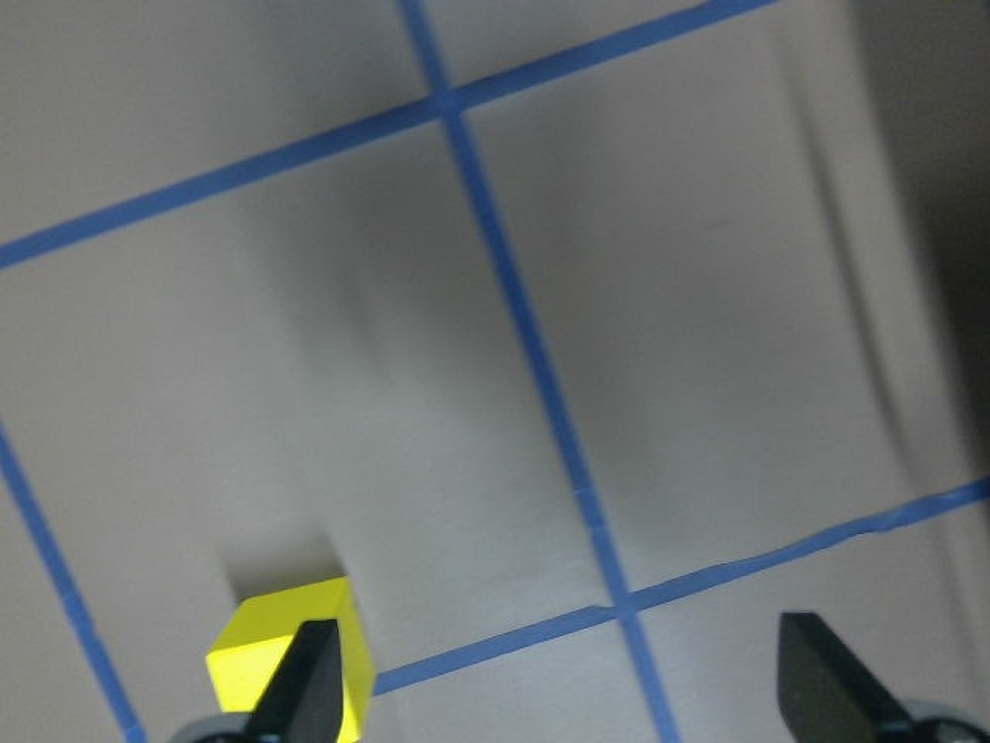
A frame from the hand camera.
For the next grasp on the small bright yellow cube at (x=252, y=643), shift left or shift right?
Left.
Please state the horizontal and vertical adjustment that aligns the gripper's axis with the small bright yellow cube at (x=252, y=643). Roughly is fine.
Left by 11 centimeters and down by 6 centimeters.
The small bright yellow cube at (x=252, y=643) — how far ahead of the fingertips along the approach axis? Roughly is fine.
Around 12 centimeters.
